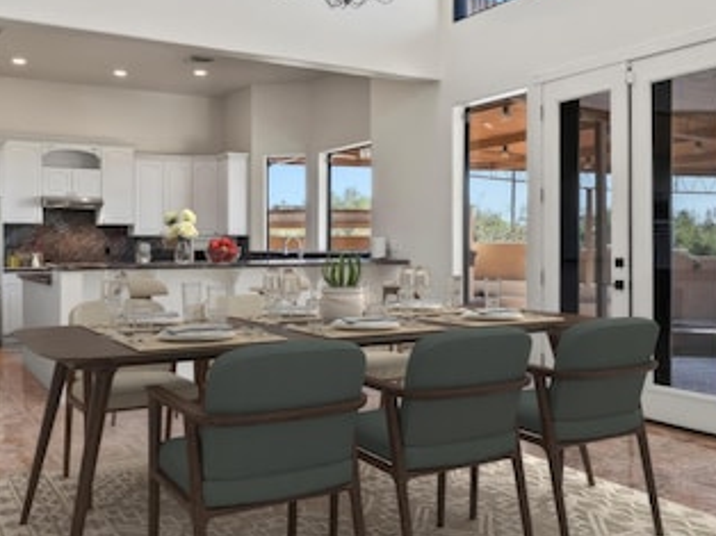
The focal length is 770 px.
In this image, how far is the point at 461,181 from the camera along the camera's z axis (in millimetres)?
6714

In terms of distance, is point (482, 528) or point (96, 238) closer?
point (482, 528)

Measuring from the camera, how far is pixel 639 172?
4941mm

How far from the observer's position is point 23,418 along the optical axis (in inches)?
194

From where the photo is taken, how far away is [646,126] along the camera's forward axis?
489 cm

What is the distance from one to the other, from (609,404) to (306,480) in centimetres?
130

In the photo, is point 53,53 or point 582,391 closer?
point 582,391

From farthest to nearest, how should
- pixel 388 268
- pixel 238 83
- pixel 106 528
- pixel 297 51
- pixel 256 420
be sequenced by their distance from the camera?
pixel 238 83
pixel 388 268
pixel 297 51
pixel 106 528
pixel 256 420

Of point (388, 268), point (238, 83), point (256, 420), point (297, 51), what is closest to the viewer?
point (256, 420)

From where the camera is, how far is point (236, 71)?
325 inches

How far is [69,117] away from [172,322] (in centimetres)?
662

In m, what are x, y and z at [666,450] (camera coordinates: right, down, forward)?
(1.68, 0.99, 4.37)

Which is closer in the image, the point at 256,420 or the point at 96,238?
the point at 256,420

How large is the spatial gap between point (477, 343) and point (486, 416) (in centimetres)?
29

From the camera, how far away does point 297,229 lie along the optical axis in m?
9.25

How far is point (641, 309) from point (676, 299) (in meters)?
0.22

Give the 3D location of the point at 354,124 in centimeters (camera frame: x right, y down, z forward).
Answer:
(-5, -158, 838)

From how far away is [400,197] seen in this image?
7.22 m

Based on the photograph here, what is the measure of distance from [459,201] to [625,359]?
385cm

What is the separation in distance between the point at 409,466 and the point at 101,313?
193 centimetres

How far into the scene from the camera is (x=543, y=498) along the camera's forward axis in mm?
3508

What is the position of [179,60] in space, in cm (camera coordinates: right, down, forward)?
(-183, -212, 771)

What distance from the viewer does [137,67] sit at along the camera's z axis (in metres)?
8.07
